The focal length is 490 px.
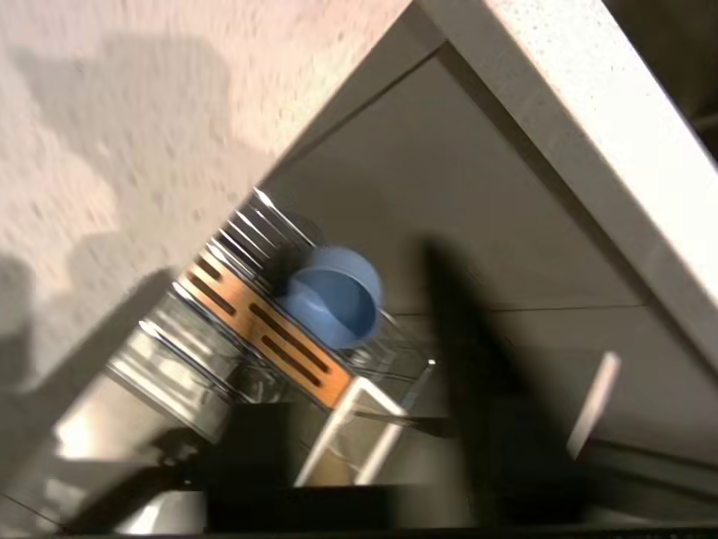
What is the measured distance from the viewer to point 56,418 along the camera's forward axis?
175mm

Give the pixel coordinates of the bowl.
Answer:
[334,303]

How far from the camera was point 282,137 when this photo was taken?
23.0 cm

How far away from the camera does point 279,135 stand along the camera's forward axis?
229 mm

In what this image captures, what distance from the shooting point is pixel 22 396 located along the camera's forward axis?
0.170 metres

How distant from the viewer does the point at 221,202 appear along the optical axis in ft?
0.697

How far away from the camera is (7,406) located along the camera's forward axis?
0.168 metres

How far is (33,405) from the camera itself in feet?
0.563
